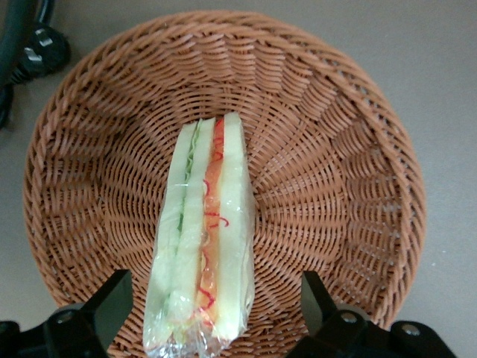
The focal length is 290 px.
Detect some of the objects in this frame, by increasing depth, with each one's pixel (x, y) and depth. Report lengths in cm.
1. wrapped sandwich: [200, 297]; 14.6 cm
2. brown wicker basket: [337, 182]; 23.3 cm

